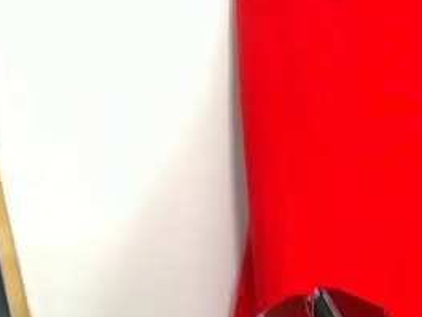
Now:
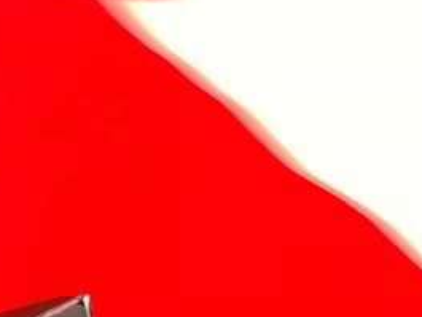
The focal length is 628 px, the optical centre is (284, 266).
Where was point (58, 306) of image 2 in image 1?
on the gripper
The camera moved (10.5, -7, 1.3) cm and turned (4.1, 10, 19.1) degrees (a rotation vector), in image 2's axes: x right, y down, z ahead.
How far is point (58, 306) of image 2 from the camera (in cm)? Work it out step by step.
In image 1: it moves with the camera, so can't triangulate
Estimated depth ~ 9.0 cm
